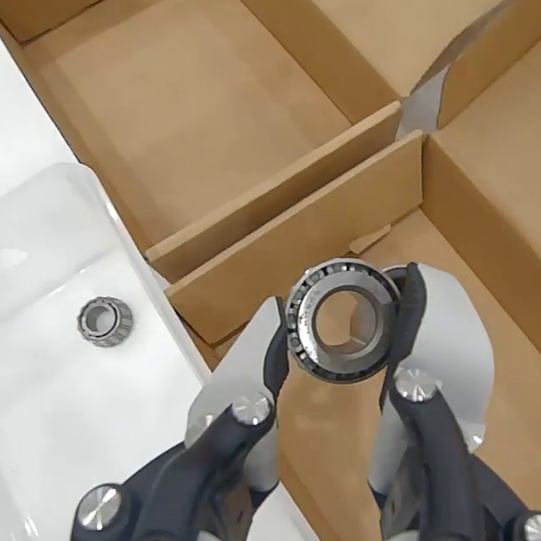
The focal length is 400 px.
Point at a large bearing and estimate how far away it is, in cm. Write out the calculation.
Position in the image: (350, 360)
Endpoints: (328, 380), (350, 259)
Span in the image = √((350 − 328)² + (380 − 259)²) = 123 px
Real span ≈ 4.0 cm
Distance from the camera = focal length × real span / span in the image = 400 × 4.0 / 123 = 13.0 cm
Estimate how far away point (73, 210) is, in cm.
26.6
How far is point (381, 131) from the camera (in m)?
0.285
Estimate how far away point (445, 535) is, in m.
0.061
